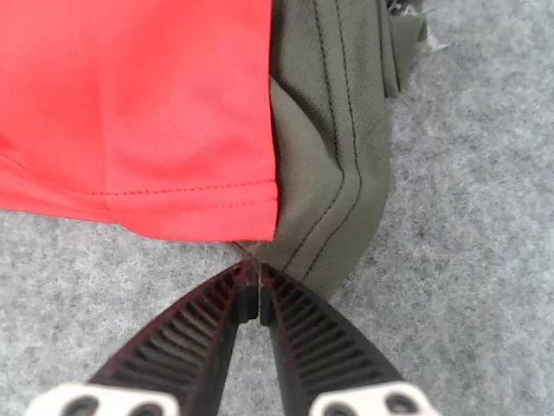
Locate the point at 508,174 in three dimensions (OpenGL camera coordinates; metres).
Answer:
(0.081, 0.012, -0.142)

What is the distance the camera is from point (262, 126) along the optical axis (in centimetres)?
12.2

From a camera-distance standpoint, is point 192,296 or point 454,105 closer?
point 192,296

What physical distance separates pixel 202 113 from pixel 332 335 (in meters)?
0.075

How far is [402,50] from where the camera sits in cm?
14.3

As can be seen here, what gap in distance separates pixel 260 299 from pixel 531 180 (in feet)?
0.349

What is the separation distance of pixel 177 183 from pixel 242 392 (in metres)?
0.075

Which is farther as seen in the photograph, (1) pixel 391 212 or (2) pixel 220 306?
(1) pixel 391 212

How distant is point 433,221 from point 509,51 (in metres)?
0.071

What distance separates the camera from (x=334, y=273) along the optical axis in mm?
132

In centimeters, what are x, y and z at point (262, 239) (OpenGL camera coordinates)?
(-0.7, -1.0, -12.4)

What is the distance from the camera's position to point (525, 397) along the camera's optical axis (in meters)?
0.133

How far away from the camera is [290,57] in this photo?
128 mm

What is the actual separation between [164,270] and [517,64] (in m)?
0.151

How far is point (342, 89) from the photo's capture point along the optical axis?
134mm

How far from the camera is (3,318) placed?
0.138 m

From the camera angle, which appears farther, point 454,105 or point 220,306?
point 454,105

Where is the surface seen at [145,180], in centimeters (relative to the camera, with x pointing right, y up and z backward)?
(-4.4, 0.9, -12.2)

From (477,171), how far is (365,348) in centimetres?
8.7

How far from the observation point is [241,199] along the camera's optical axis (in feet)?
0.405

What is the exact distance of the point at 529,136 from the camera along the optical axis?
0.472 ft
